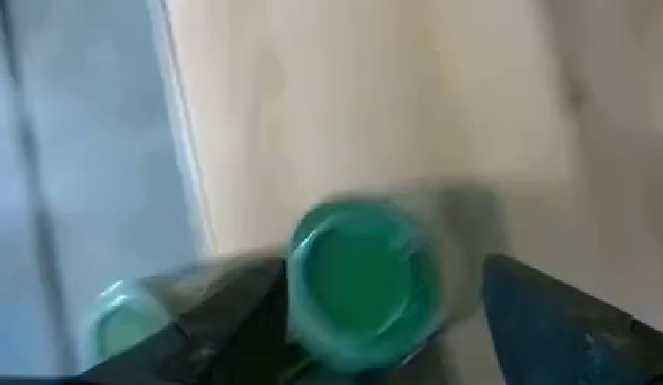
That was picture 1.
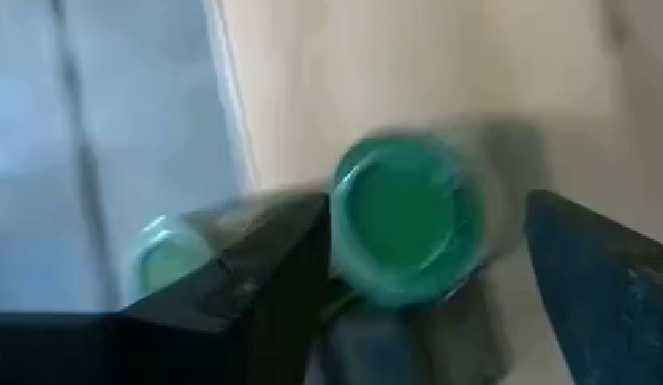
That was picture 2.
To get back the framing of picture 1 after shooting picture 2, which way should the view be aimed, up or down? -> Up
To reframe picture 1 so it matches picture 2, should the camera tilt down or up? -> Down
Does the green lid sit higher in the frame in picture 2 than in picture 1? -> Yes
